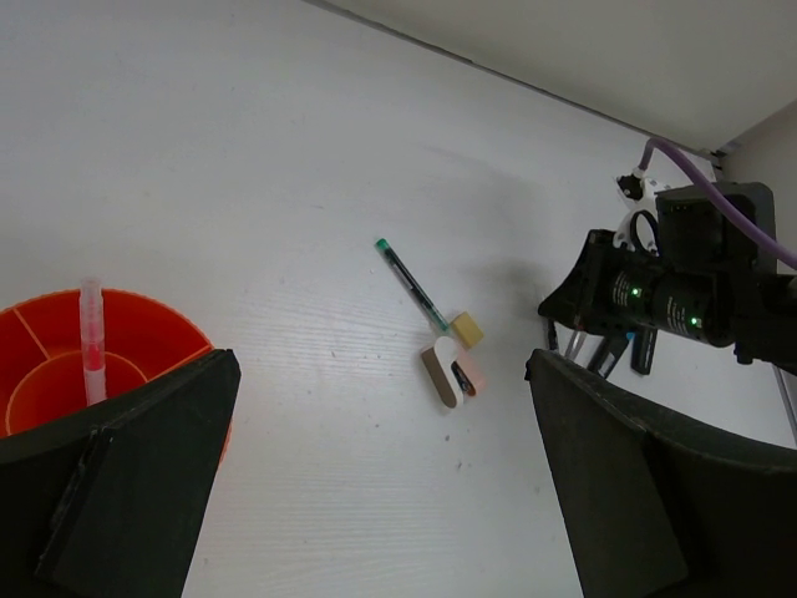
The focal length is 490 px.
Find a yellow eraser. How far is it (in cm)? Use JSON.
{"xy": [463, 324], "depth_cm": 48.7}
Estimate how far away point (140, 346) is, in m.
0.304
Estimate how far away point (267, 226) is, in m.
0.444
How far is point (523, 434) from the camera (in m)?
0.488
